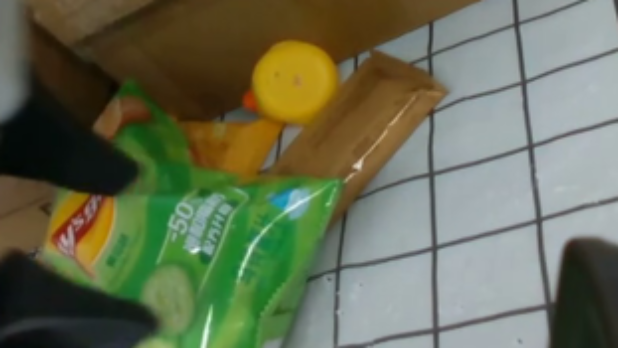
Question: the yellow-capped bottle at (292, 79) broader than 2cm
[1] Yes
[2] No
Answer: 1

